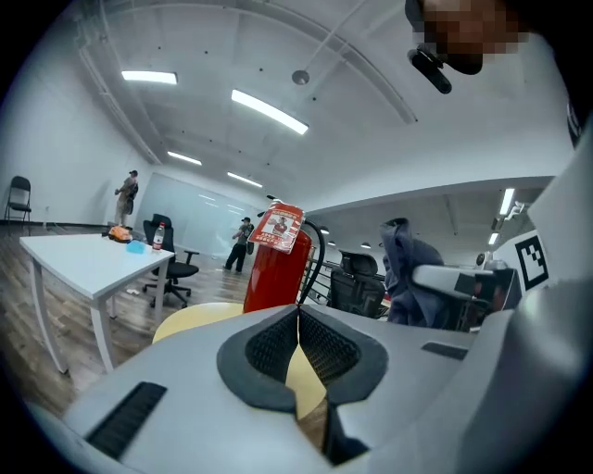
[request] Point to the extinguisher.
[reply] (275, 269)
